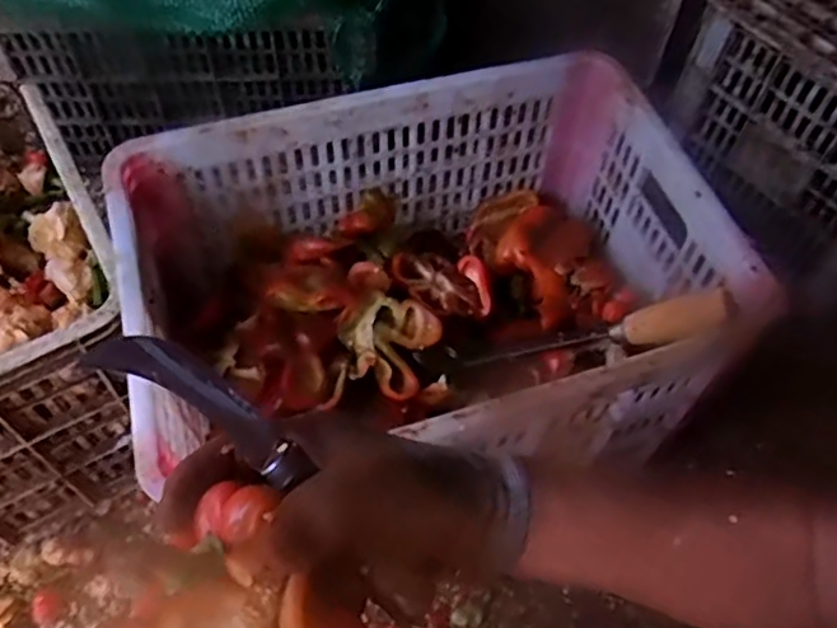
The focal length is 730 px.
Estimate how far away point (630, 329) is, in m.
0.638
